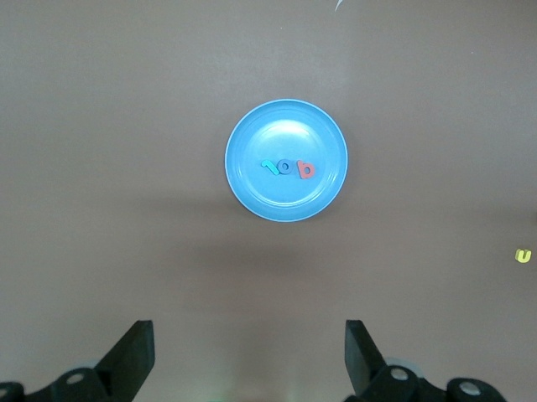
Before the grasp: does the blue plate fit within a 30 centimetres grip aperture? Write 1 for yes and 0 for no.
1
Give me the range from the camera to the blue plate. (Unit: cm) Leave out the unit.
53.9
